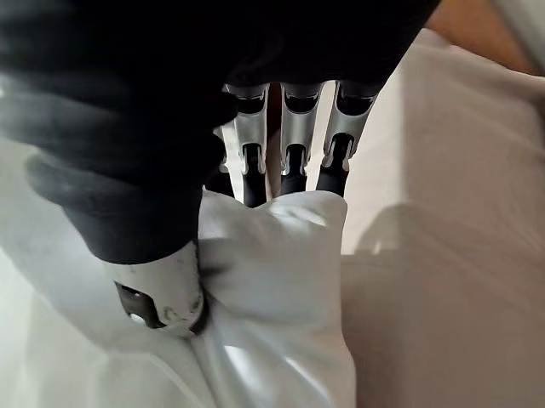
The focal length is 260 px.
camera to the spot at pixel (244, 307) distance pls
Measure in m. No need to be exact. 0.09 metres
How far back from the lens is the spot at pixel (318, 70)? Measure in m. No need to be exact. 0.07 metres
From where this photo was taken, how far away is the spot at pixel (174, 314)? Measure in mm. 83 millimetres
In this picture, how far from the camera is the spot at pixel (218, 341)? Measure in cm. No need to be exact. 9 centimetres
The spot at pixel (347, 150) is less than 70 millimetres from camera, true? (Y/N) N
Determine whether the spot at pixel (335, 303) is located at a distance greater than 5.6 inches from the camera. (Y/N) N
